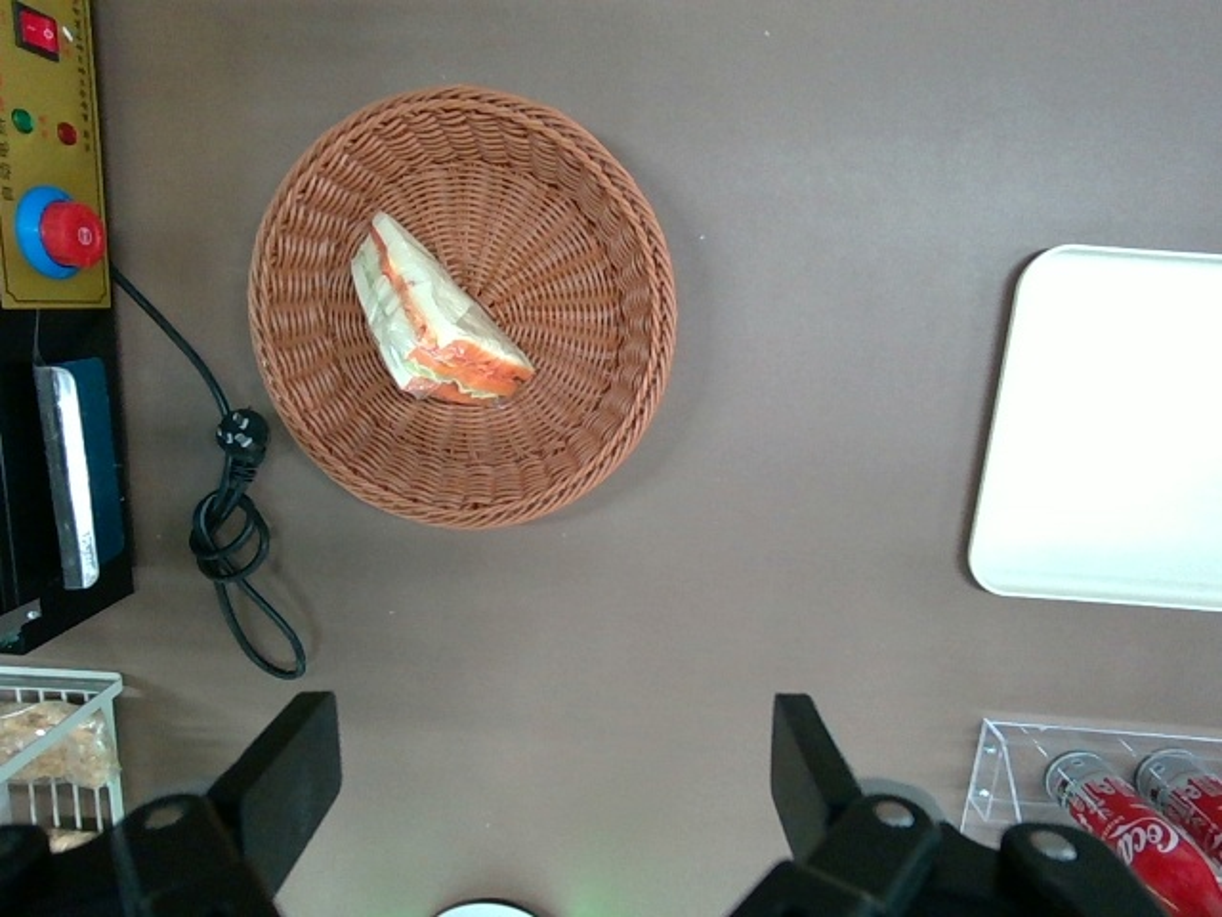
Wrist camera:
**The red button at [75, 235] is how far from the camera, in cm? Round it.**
Approx. 48 cm

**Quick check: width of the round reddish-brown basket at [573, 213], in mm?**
Approx. 291 mm

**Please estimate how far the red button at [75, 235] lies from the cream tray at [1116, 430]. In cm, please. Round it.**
Approx. 74 cm

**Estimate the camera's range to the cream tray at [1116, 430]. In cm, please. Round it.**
Approx. 55 cm

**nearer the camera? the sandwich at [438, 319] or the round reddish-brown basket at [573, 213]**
The sandwich

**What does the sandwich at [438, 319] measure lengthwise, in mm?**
Approx. 136 mm

